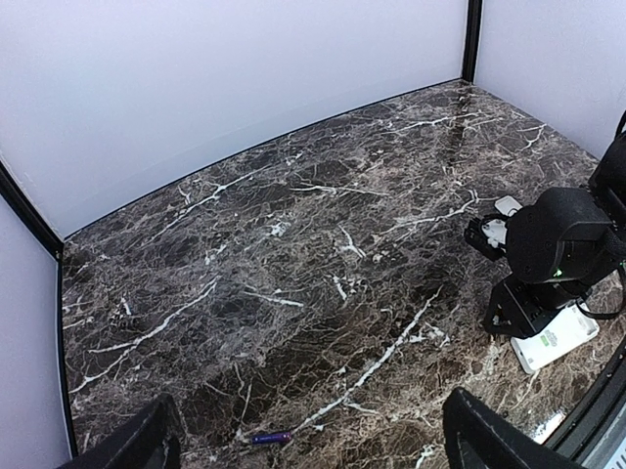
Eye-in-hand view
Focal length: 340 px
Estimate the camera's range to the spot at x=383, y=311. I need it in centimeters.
40.5 cm
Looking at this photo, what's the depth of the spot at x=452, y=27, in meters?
0.748 m
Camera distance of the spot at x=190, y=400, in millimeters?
354 mm
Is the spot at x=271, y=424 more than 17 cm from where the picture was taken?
yes
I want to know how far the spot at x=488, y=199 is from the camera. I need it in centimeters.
50.8 cm
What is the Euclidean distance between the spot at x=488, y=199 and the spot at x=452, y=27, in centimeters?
57.9 cm
